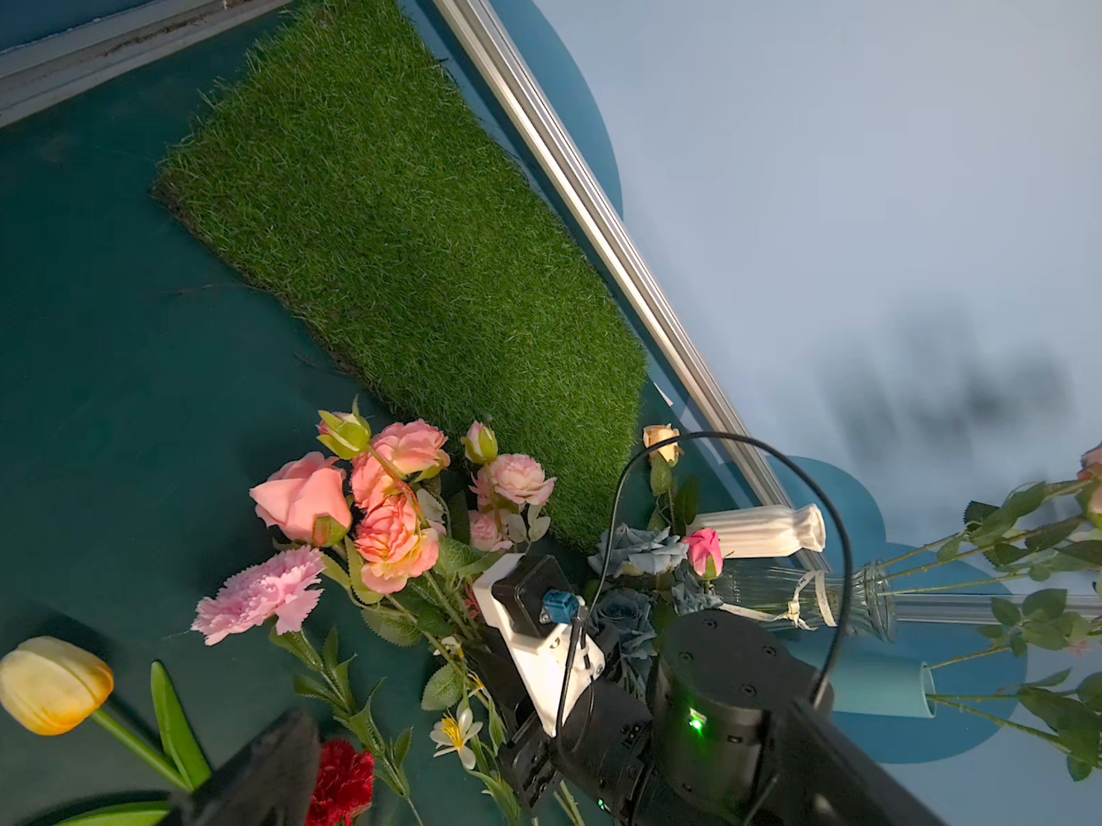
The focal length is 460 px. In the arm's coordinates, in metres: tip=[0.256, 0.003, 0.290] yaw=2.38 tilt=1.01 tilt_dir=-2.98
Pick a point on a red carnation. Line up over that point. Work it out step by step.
Red carnation: pixel (337, 793)
Where the gripper would land: (258, 630)
Offset right in the picture ≈ -0.034 m (measured parallel to the ground, though from here the point appears right of the landing spot)
Offset up in the picture ≈ -0.011 m
Picture right, in the arm's axes = (cos(yaw), sin(yaw)) = (cos(2.38), sin(2.38)) = (-0.724, 0.690)
Picture up, in the arm's axes = (-sin(yaw), cos(yaw)) = (-0.690, -0.724)
Move = offset right * picture right + offset up * picture up = -0.034 * (-0.724, 0.690) + (-0.011) * (-0.690, -0.724) = (0.032, -0.015) m
Goal = tip + move = (0.256, 0.003) + (0.032, -0.015) = (0.288, -0.012) m
Distance to move = sqrt(0.032^2 + (-0.015)^2) = 0.035 m
Lined up before the move (within 0.02 m)? 0.035 >= 0.02, so no
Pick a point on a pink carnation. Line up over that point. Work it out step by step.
Pink carnation: pixel (263, 592)
Where the gripper would land: (258, 630)
Offset right in the picture ≈ -0.002 m
Offset up in the picture ≈ 0.019 m
Picture right, in the arm's axes = (cos(yaw), sin(yaw)) = (cos(2.38), sin(2.38)) = (-0.724, 0.690)
Picture up, in the arm's axes = (-sin(yaw), cos(yaw)) = (-0.690, -0.724)
Move = offset right * picture right + offset up * picture up = -0.002 * (-0.724, 0.690) + 0.019 * (-0.690, -0.724) = (-0.012, -0.015) m
Goal = tip + move = (0.256, 0.003) + (-0.012, -0.015) = (0.244, -0.012) m
Distance to move = sqrt((-0.012)^2 + (-0.015)^2) = 0.019 m
Lined up before the move (within 0.02 m)? 0.019 < 0.02, so yes
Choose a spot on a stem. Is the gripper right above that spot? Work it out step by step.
Stem: pixel (139, 747)
Where the gripper would land: (258, 630)
Offset right in the picture ≈ -0.037 m
Offset up in the picture ≈ -0.055 m
Picture right, in the arm's axes = (cos(yaw), sin(yaw)) = (cos(2.38), sin(2.38)) = (-0.724, 0.690)
Picture up, in the arm's axes = (-sin(yaw), cos(yaw)) = (-0.690, -0.724)
Move = offset right * picture right + offset up * picture up = -0.037 * (-0.724, 0.690) + (-0.055) * (-0.690, -0.724) = (0.065, 0.014) m
Goal = tip + move = (0.256, 0.003) + (0.065, 0.014) = (0.321, 0.017) m
Distance to move = sqrt(0.065^2 + 0.014^2) = 0.066 m
Lined up (within 0.02 m)? 0.066 >= 0.02, so no
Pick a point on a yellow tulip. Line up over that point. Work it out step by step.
Yellow tulip: pixel (52, 683)
Where the gripper would land: (258, 630)
Offset right in the picture ≈ -0.076 m
Offset up in the picture ≈ -0.019 m
Picture right, in the arm's axes = (cos(yaw), sin(yaw)) = (cos(2.38), sin(2.38)) = (-0.724, 0.690)
Picture up, in the arm's axes = (-sin(yaw), cos(yaw)) = (-0.690, -0.724)
Move = offset right * picture right + offset up * picture up = -0.076 * (-0.724, 0.690) + (-0.019) * (-0.690, -0.724) = (0.068, -0.039) m
Goal = tip + move = (0.256, 0.003) + (0.068, -0.039) = (0.324, -0.036) m
Distance to move = sqrt(0.068^2 + (-0.039)^2) = 0.078 m
Lined up before the move (within 0.02 m)? 0.078 >= 0.02, so no
